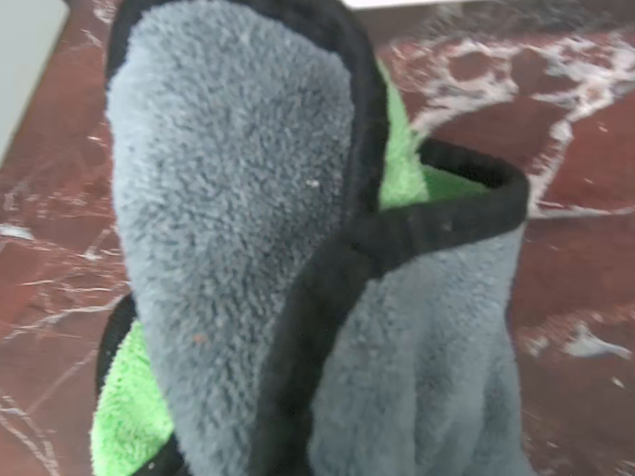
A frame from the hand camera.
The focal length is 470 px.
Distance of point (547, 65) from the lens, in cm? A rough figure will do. About 26 centimetres
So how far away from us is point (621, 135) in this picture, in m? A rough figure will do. About 0.23 metres
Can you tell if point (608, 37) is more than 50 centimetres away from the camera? No
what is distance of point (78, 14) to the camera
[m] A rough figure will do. About 0.41 metres
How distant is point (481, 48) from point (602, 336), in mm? About 165 millimetres
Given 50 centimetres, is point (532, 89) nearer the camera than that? Yes
